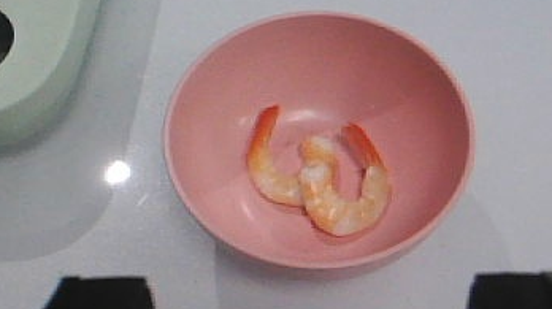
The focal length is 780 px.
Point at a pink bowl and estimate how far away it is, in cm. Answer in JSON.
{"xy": [335, 70], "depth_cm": 39.2}
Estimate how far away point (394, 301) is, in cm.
35.8
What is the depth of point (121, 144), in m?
0.408
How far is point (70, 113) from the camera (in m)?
0.419
